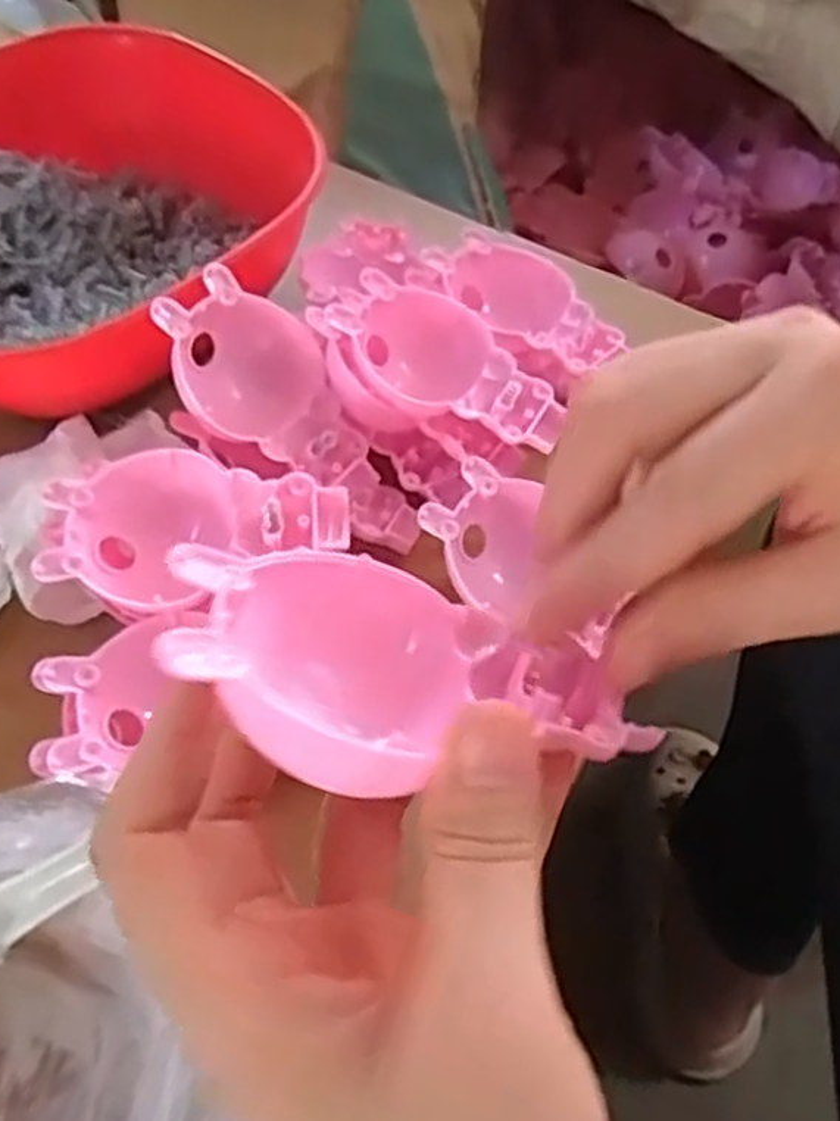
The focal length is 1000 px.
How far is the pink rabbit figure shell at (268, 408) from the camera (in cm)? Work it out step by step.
Opposite edges: (155, 322), (407, 499)
Actual size ≈ 12.3 cm
Size in the image = √((407 - 155)² + (499 - 322)²) = 308 px
Depth = focal length · actual size / size in the image = 1000 · 12.3 / 308 = 39.9 cm
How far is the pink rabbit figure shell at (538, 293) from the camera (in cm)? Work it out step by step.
Opposite edges: (464, 233), (609, 359)
Actual size ≈ 8.7 cm
Size in the image = √((609 - 464)² + (359 - 233)²) = 192 px
Depth = focal length · actual size / size in the image = 1000 · 8.7 / 192 = 45.3 cm
